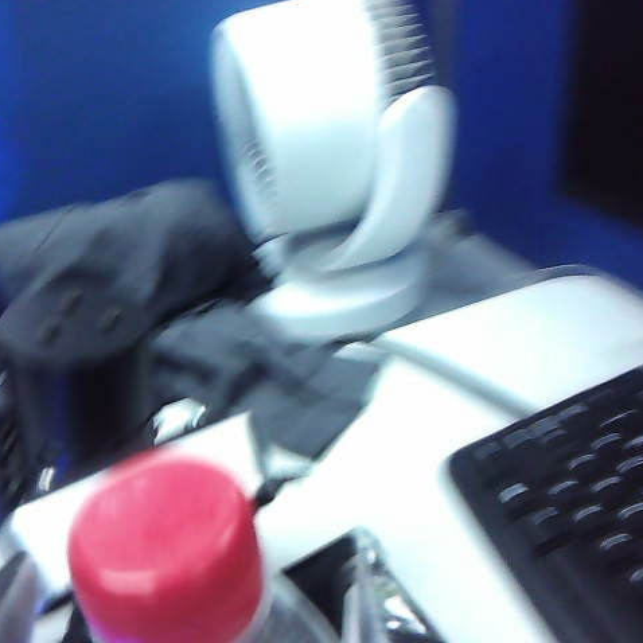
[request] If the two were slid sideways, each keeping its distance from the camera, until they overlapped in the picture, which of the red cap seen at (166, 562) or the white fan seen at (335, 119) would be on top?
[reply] the red cap
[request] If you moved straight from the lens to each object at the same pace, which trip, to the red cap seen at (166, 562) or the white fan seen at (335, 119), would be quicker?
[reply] the red cap
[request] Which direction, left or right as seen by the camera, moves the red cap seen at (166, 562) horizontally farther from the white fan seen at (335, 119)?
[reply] left
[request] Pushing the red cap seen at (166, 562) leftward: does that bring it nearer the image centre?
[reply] no
